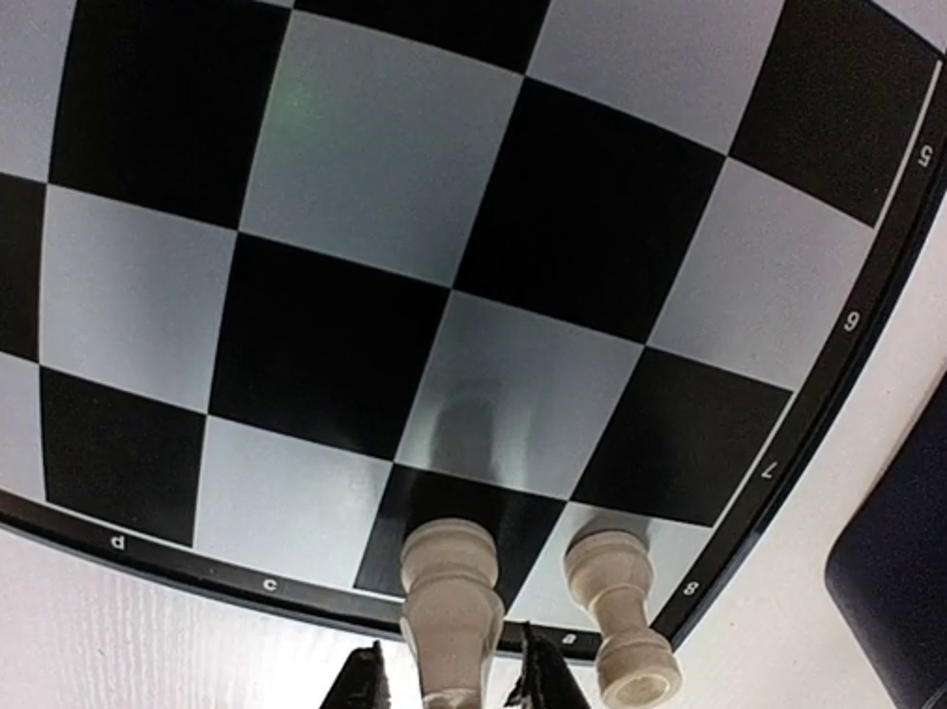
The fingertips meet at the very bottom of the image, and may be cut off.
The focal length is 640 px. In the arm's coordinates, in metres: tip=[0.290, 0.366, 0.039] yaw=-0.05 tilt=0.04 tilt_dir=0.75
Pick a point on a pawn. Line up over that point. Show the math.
Pawn: at (607, 565)
Where the gripper would land: (450, 674)
Offset right in the image ≈ 0.028 m
Offset up in the image ≈ 0.005 m
Image right, in the arm's axes = (cos(yaw), sin(yaw)) = (cos(-0.05), sin(-0.05)) = (0.999, -0.050)
Image up, in the arm's axes = (-sin(yaw), cos(yaw)) = (0.050, 0.999)
Move = offset right * image right + offset up * image up = 0.028 * (0.999, -0.050) + 0.005 * (0.050, 0.999) = (0.028, 0.004) m
Goal = tip + move = (0.290, 0.366) + (0.028, 0.004) = (0.318, 0.370) m
Length of the move = sqrt(0.028^2 + 0.004^2) = 0.028 m
Lined up before the move (within 0.02 m)? 0.028 >= 0.02, so no
